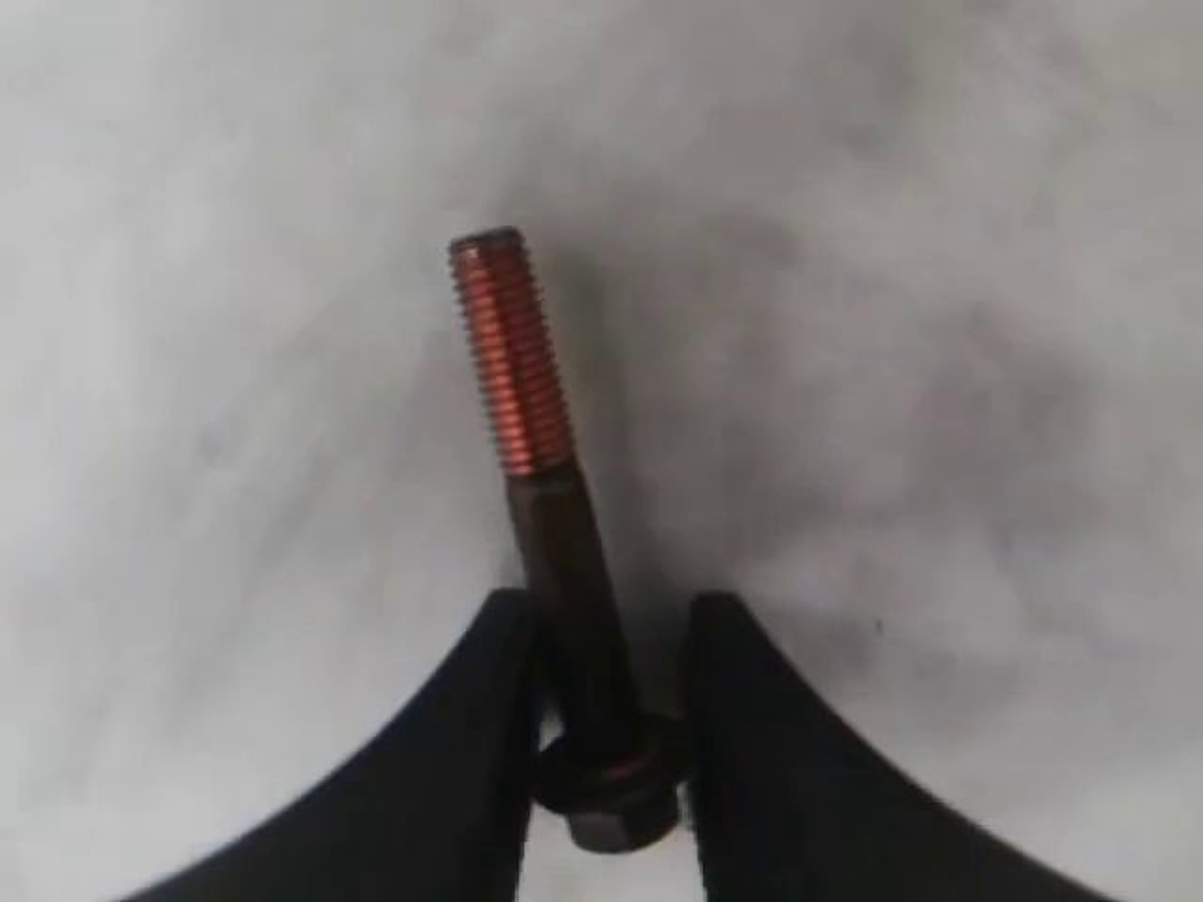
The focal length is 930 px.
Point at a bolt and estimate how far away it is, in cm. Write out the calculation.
Location: (536, 491)
Edge pixels: (521, 236), (621, 852)
Apparent span = √((621 − 521)² + (852 − 236)²) = 624 px
Real span ≈ 6.9 cm
Distance from the camera = focal length × real span / apparent span = 930 × 6.9 / 624 = 10.3 cm
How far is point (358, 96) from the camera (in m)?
0.111
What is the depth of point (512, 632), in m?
0.101
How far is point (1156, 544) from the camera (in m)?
0.118
